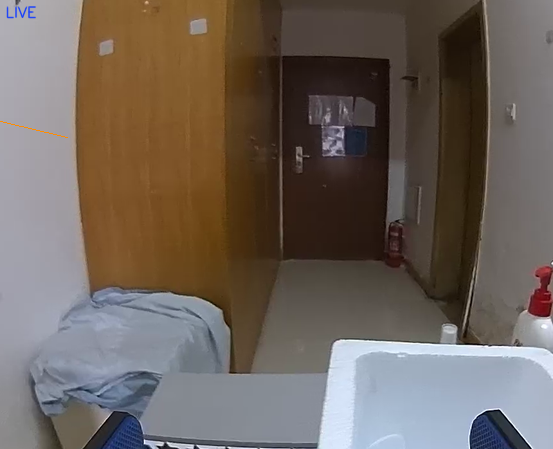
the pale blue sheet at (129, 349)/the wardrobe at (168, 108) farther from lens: The wardrobe.
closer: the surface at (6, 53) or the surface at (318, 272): The surface at (6, 53).
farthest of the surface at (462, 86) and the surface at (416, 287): The surface at (416, 287).
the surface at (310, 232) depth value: 3.93 m.
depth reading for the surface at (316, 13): 3.59 m.
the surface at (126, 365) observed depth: 1.00 m.
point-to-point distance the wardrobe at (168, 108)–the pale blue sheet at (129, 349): 0.81 m.
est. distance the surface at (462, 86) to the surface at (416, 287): 1.66 m.
